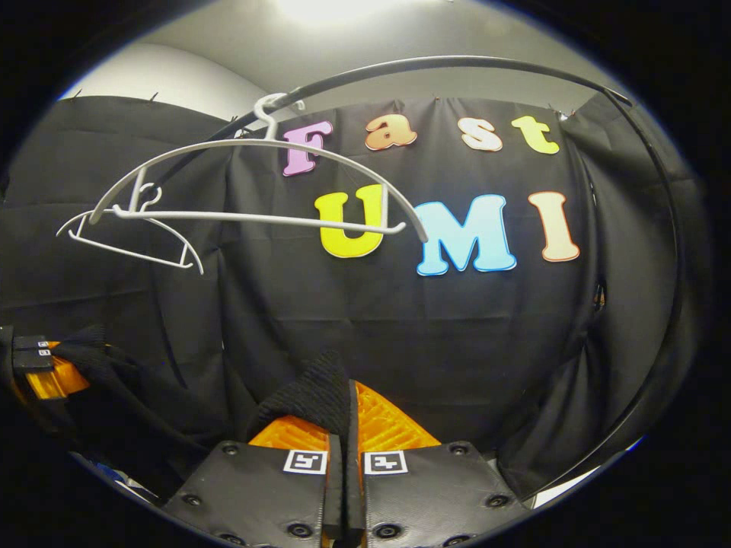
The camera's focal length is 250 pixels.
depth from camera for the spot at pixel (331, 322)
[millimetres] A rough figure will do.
799 millimeters
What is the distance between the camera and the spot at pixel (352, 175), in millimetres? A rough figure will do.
904 millimeters
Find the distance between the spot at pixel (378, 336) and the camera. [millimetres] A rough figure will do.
759 millimeters
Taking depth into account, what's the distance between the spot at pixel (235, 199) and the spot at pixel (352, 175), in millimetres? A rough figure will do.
575 millimeters
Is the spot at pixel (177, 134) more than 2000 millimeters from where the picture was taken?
No
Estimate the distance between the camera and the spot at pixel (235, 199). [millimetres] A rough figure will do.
992 millimeters
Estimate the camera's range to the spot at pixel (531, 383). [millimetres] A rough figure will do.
629 millimeters
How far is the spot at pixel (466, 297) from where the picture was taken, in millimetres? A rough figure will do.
716 millimeters
